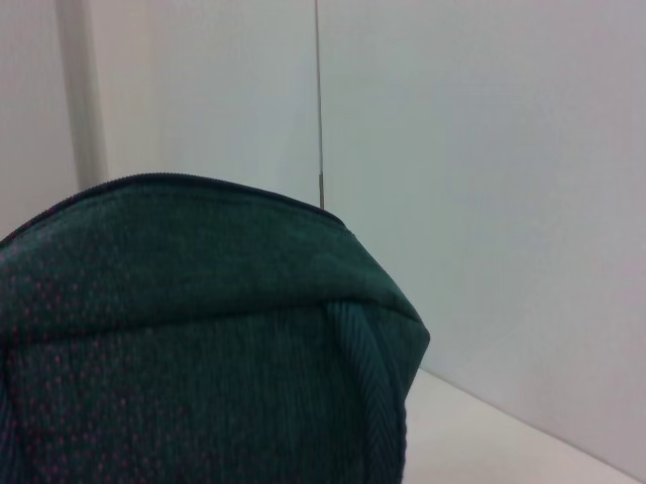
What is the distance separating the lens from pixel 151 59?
83.4cm

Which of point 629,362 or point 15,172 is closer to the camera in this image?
point 629,362

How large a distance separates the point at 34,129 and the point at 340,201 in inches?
35.89

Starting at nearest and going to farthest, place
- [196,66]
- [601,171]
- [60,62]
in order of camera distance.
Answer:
[601,171]
[196,66]
[60,62]

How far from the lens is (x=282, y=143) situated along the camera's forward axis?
0.576 m

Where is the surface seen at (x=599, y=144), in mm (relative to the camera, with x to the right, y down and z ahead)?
(144, -53, 331)

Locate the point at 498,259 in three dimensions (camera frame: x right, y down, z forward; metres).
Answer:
(0.111, 0.010, 0.404)

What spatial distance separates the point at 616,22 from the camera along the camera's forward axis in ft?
1.013

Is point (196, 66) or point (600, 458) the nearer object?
point (600, 458)

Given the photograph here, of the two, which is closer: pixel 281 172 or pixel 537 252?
pixel 537 252

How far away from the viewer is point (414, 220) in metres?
0.456

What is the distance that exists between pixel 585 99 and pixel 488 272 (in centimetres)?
13.1

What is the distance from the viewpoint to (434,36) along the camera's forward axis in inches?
15.75

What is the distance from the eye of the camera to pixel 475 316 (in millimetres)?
432

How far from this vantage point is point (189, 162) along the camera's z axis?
2.574 feet

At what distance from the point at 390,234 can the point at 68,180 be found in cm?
97.6

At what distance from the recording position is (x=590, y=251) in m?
0.351

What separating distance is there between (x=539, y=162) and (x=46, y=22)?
1082 millimetres

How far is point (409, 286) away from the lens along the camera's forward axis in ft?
1.573

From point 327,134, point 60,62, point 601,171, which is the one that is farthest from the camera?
point 60,62

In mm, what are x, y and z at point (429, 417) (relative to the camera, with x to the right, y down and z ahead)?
(74, 130, 457)

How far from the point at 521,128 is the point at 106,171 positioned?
975 mm

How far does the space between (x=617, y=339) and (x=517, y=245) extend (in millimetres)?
79
